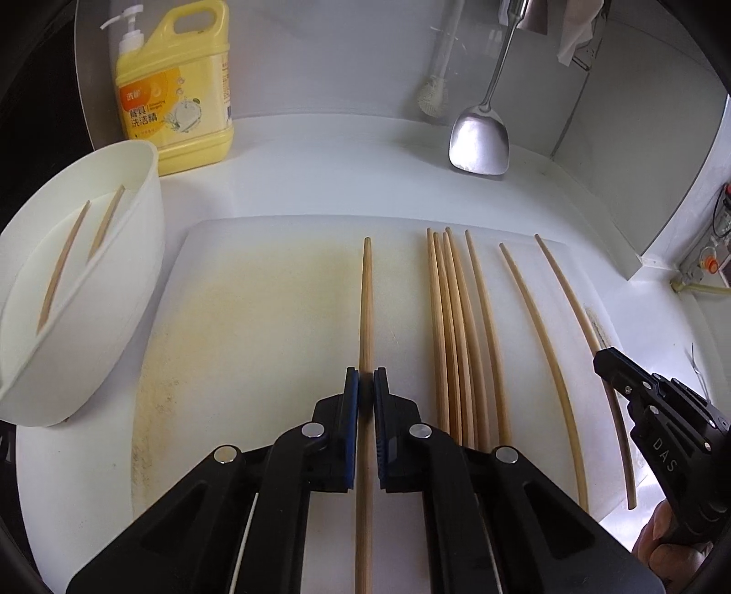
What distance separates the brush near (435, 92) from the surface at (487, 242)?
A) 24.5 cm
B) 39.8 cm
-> A)
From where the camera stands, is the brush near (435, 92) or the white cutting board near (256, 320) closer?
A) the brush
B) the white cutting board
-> B)
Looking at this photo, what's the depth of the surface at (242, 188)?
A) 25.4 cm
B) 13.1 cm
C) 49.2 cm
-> A)
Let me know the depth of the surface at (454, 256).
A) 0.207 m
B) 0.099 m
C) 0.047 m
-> A)
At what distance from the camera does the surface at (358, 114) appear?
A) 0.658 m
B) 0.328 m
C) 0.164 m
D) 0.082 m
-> B)
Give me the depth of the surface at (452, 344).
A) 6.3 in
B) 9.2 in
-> A)
